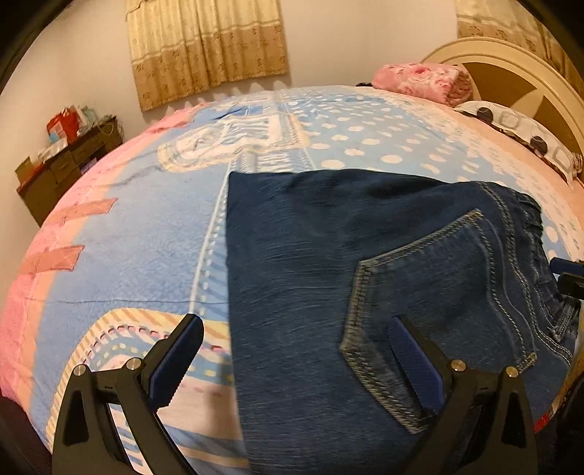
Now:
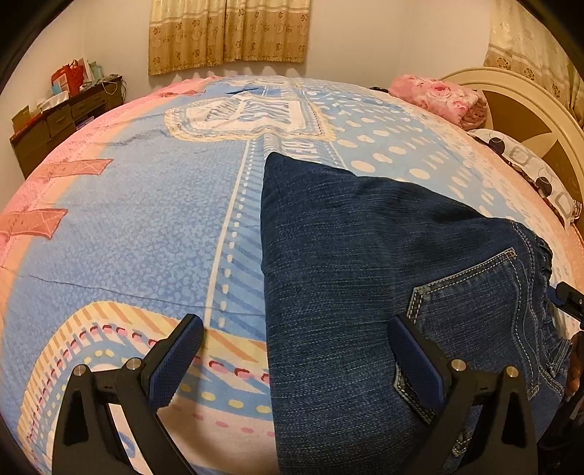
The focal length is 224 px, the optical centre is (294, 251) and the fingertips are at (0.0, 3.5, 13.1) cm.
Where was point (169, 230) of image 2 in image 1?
[165, 248]
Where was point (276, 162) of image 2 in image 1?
[234, 178]
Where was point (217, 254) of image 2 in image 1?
[200, 260]
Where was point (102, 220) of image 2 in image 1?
[113, 249]
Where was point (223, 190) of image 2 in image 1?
[207, 210]
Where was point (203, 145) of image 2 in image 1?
[191, 173]
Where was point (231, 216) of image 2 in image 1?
[211, 230]
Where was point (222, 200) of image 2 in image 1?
[205, 218]
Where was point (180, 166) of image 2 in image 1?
[172, 195]
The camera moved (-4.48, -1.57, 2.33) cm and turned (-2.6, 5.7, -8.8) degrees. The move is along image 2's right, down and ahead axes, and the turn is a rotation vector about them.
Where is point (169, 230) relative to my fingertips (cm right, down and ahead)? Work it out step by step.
Match in image 1: (165, 248)
Lens distortion: too large to triangulate
Estimated depth ≈ 15.8 cm
Right of the camera ≈ -9.9 cm
Down from the camera ≈ -1.7 cm
From the fingertips = (right, down, depth) - fingertips = (-9.9, -1.7, 15.8) - (0.0, 3.5, 13.1) = (-9.9, -5.2, 2.7) cm
Between the fingers? no
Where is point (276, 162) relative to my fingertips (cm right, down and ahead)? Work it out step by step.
Match in image 1: (234, 178)
Lens distortion: small
With the camera's turn undone = (234, 178) rotated by (2.6, -5.7, 8.8) degrees = (222, 154)
Disparity in x = 222 - 276 = -54 px
Pixels from centre = 222 - 294 = -72 px
Depth = (focal length · move right - pixels from centre · move ahead) / disparity = (224 · (-4.48) - (-72) · 2.33) / (-54) = (-1003.52 - (-167.76)) / (-54) = -835.76 / (-54) = 15.5 cm
Right of the camera ≈ -1.2 cm
Down from the camera ≈ -6.5 cm
From the fingertips = (right, down, depth) - fingertips = (-1.2, -6.5, 15.5) - (0.0, 3.5, 13.1) = (-1.2, -10.0, 2.4) cm
Between the fingers? no
